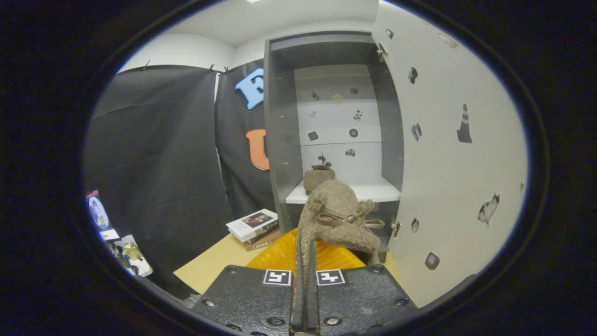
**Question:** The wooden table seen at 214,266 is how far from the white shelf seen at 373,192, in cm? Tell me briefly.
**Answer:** That's roughly 70.5 cm.

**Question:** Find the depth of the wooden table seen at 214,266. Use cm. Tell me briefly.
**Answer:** It's roughly 40.9 cm from the lens.

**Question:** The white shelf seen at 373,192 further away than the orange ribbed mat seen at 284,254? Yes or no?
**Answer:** yes

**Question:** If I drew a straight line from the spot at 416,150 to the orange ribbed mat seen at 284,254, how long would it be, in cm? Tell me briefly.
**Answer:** Approximately 34.7 cm.

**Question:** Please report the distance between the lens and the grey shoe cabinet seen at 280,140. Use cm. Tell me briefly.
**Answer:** 43.5 cm or so.

